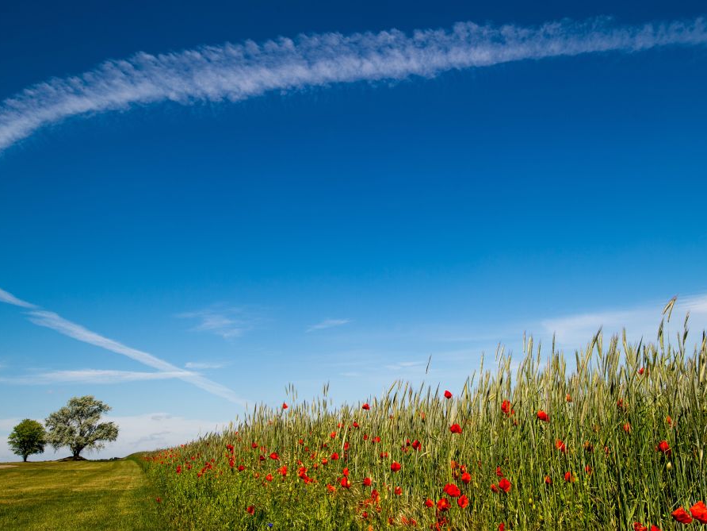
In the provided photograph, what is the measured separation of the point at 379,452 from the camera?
22.2 ft

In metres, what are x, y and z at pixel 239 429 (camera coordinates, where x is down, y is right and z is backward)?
(3.94, -2.71, -12.26)

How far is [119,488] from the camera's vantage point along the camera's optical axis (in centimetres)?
1550

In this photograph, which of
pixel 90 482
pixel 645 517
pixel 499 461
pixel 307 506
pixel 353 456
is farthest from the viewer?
pixel 90 482

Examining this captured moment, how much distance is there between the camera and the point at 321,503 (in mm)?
5432

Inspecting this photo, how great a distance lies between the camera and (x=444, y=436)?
567 cm

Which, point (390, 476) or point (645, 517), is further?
point (390, 476)

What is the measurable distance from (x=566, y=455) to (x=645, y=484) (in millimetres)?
717

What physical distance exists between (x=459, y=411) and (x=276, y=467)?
13.3ft

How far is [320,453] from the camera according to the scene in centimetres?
786

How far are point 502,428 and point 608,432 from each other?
3.63 ft

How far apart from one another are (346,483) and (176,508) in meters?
5.28

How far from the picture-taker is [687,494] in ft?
11.0

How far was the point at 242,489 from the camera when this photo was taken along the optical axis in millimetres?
7789

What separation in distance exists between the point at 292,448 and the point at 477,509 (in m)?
5.86

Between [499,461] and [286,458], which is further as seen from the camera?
[286,458]

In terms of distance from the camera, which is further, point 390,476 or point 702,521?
point 390,476

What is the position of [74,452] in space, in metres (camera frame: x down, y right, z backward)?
(19.27, -28.62, -53.64)

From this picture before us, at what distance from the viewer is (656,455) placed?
141 inches

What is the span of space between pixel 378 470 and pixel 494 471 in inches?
86.9

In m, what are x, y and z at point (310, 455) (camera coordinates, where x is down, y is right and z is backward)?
(3.26, -0.72, -8.64)

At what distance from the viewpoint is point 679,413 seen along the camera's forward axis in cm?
374

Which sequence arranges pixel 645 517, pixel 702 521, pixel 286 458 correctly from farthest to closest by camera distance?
pixel 286 458 → pixel 645 517 → pixel 702 521
